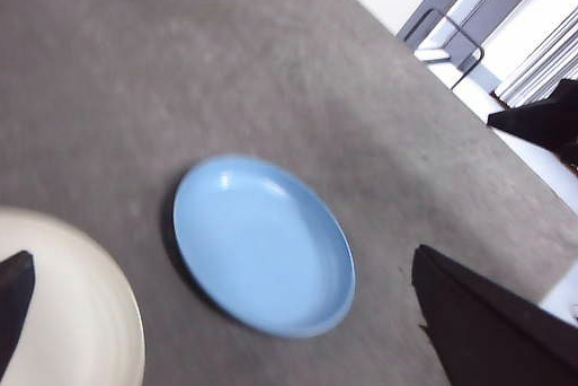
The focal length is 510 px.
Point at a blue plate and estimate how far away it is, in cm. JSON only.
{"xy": [264, 245], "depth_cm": 52.4}
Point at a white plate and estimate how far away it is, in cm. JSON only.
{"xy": [78, 358], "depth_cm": 37.3}
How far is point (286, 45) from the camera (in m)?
0.867
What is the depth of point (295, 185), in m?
0.582
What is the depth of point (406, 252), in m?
0.632
